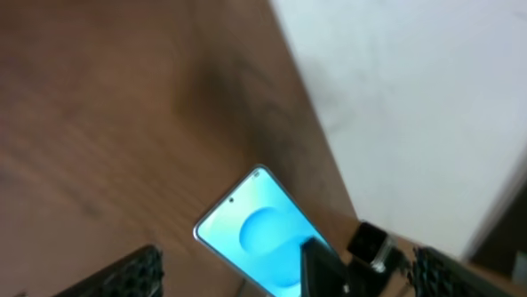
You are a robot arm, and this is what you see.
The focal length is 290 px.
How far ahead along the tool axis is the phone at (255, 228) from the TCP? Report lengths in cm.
10.5cm

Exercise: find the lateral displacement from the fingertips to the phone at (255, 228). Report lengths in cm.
Left: 2.3cm

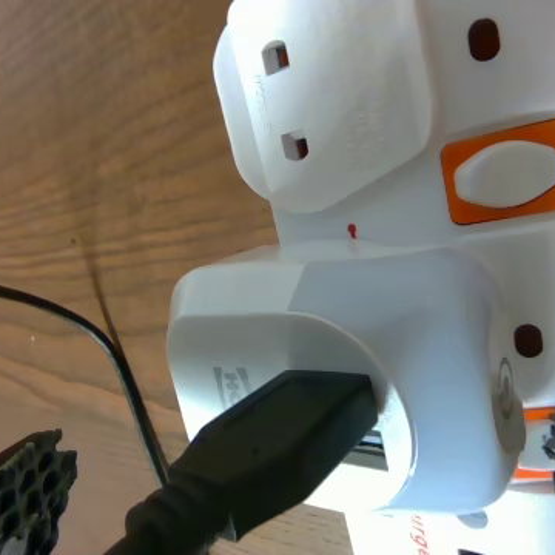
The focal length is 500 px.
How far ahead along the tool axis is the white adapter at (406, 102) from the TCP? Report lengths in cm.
2.3cm

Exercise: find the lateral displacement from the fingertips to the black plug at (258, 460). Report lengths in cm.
Left: 0.4cm

